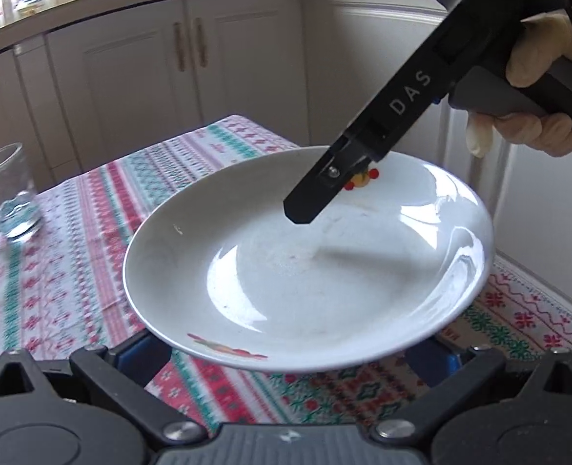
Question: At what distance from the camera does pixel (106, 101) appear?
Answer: 82.3 cm

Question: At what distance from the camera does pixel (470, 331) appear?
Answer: 20.8 cm

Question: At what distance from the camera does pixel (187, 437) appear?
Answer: 5.6 cm

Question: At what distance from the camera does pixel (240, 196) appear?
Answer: 21.4 cm

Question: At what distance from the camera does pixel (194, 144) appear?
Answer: 47.9 cm

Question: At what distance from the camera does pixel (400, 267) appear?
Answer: 16.8 cm

